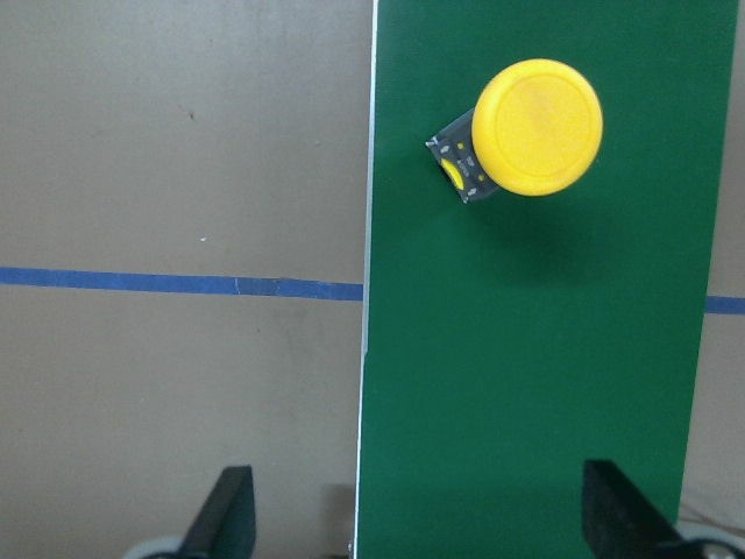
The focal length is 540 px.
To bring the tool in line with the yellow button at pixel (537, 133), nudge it right.
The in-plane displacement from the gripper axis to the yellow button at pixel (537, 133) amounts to 3.6cm to the right and 10.0cm up.
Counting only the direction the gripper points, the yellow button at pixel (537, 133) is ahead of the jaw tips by 1.1cm.
